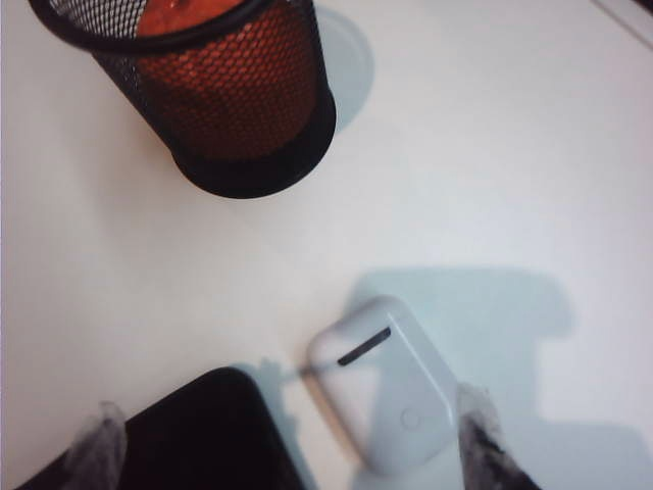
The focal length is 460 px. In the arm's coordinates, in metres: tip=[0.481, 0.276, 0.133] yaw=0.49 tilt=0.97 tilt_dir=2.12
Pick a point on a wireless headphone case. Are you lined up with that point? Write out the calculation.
Wireless headphone case: at (386, 382)
Where the gripper would land, going straight down: (330, 436)
Gap right in the picture ≈ 0.022 m
Gap up in the picture ≈ 0.018 m
Picture right, in the arm's axes = (cos(yaw), sin(yaw)) = (cos(0.49), sin(0.49)) = (0.882, 0.471)
Picture up, in the arm's axes = (-sin(yaw), cos(yaw)) = (-0.471, 0.882)
Move = gap right × picture right + gap up × picture up = 0.022 × (0.882, 0.471) + 0.018 × (-0.471, 0.882) = (0.011, 0.026) m
Target = tip + move = (0.481, 0.276) + (0.011, 0.026) = (0.492, 0.302) m
Distance to move = √(0.011² + 0.026²) = 0.028 m
Lined up (within 0.02 m)? 0.028 ≥ 0.02, so no
